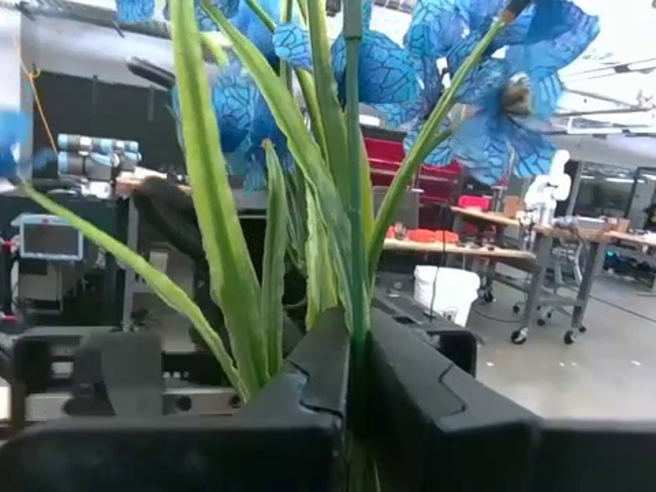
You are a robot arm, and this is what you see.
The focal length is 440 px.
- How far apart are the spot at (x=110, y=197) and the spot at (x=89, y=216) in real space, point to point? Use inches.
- 5.9 in
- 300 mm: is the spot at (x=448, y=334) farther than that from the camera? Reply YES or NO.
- NO
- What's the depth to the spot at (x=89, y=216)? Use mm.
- 2295 mm
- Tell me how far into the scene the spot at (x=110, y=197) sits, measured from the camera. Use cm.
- 236.5 cm
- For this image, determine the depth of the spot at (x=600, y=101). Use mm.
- 4740 mm
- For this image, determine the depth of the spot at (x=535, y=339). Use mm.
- 3735 mm
